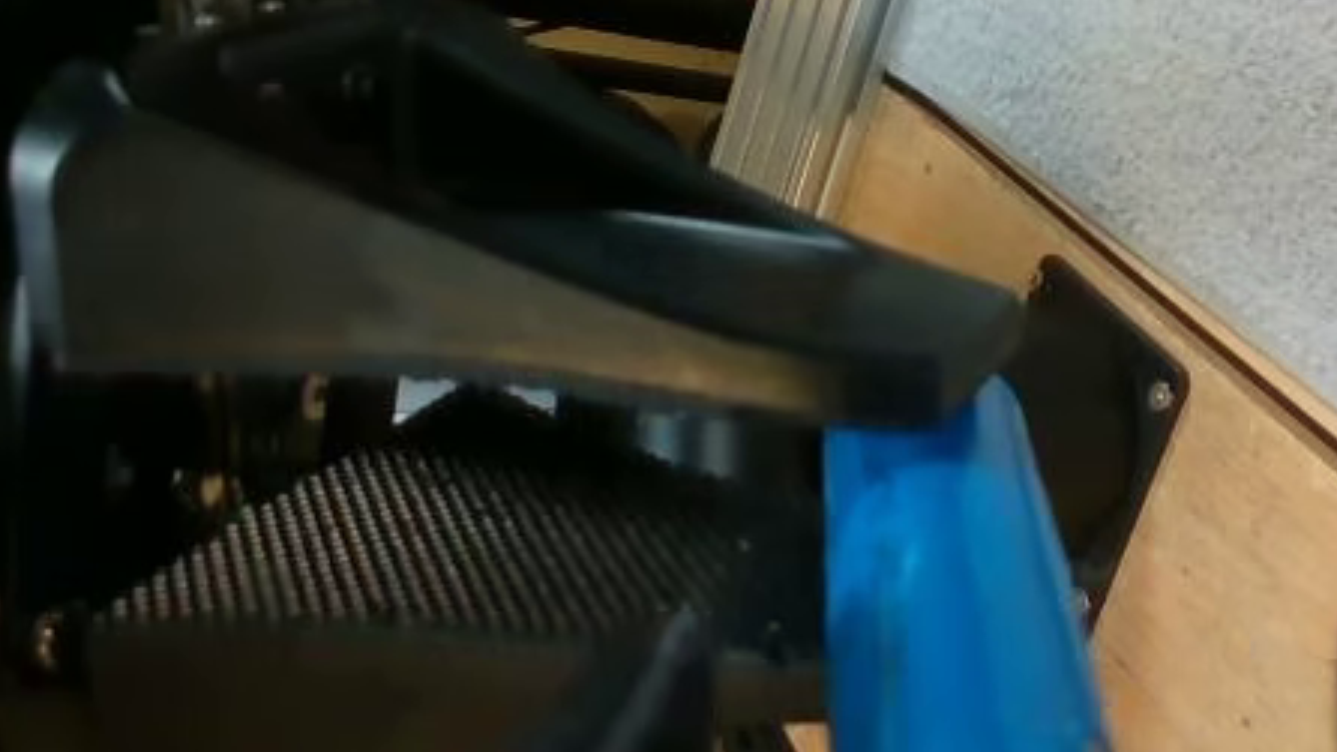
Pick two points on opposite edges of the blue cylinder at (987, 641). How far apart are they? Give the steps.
Real span ≈ 1.8 cm
Endpoints: (827, 648), (1085, 638)
Span in the image = √((1085 - 827)² + (648 - 638)²) = 258 px
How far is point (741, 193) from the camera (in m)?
0.171
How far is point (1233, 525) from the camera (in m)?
0.493
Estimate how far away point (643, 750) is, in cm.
9.5
